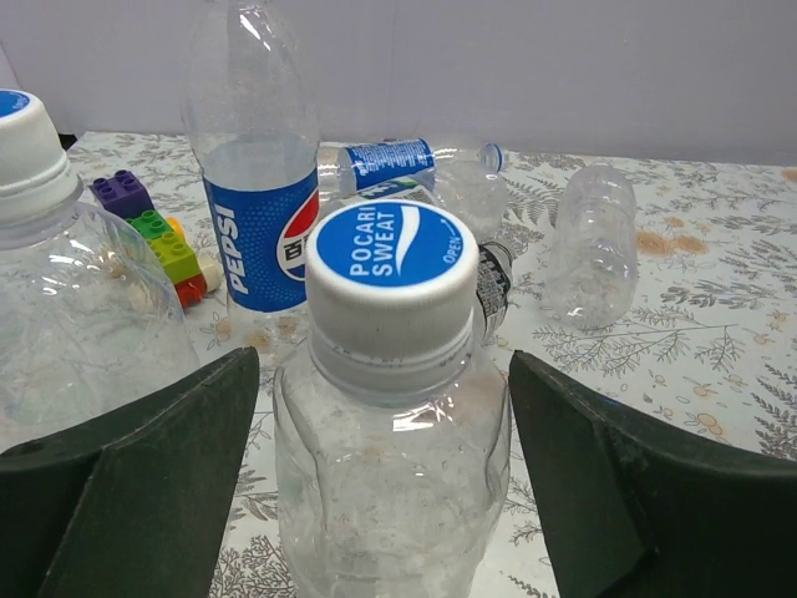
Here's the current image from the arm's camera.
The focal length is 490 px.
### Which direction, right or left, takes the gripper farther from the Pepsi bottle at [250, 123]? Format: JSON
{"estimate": "right"}

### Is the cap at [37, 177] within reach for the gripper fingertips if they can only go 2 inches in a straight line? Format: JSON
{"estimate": false}

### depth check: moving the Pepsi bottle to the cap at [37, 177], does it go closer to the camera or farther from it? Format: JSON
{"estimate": "closer"}

